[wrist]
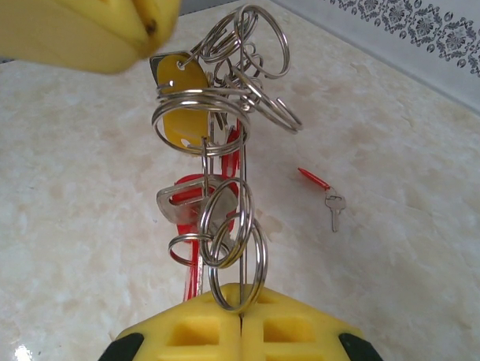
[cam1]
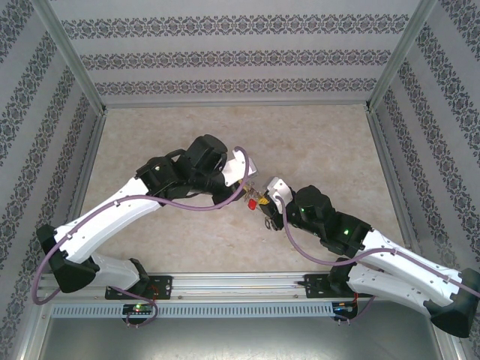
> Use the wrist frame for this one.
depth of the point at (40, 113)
~0.46 m
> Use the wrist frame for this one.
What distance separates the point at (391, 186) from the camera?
~0.41 m
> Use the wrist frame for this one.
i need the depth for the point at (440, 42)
~0.55 m
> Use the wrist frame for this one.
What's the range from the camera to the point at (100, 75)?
~0.53 m
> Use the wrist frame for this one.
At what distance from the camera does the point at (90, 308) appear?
~0.29 m
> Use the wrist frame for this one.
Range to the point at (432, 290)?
~0.32 m
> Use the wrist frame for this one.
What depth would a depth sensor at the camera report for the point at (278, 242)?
~0.35 m
